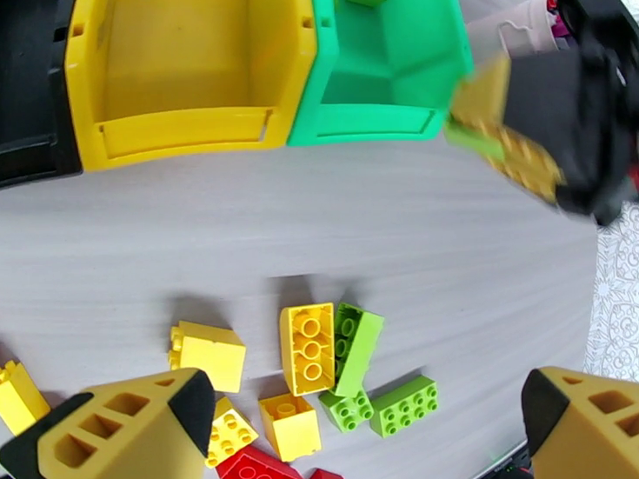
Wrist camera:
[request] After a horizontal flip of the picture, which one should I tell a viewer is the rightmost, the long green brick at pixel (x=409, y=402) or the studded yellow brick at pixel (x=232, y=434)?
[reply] the studded yellow brick
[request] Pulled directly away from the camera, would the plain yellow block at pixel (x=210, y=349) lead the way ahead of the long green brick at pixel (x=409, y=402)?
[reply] no
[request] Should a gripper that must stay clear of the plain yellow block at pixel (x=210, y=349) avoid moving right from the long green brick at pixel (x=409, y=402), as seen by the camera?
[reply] no
